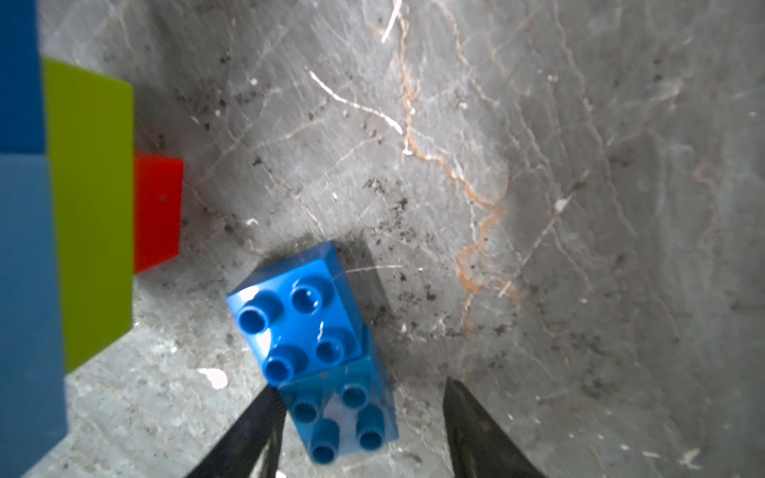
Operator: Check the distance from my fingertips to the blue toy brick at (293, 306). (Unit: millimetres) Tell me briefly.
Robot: The blue toy brick at (293, 306) lies roughly 45 millimeters from the fingertips.
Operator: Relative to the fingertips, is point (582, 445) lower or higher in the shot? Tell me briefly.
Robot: Point (582, 445) is lower in the shot.
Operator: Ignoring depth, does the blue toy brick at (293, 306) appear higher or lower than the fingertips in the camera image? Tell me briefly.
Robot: The blue toy brick at (293, 306) is higher in the camera image.
